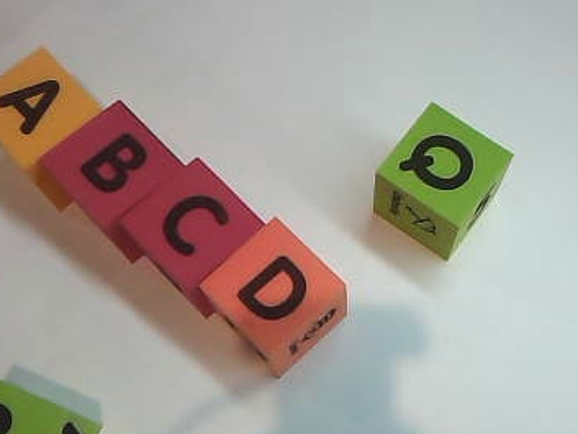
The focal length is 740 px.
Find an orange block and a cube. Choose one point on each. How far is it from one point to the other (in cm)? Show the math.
Orange block: pixel (33, 107), depth ≈ 37.6 cm
Cube: pixel (444, 169), depth ≈ 37.7 cm
Difference in the image plane ≈ 20.9 cm
Depth difference = 37.7 - 37.6 = 0.1 cm
Straight-line distance = sqrt(difference in the image plane^2 + depth difference^2) = sqrt(20.9^2 + 0.1^2) = 20.9 cm
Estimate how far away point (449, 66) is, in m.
0.45
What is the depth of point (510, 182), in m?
0.43
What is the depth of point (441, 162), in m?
0.38
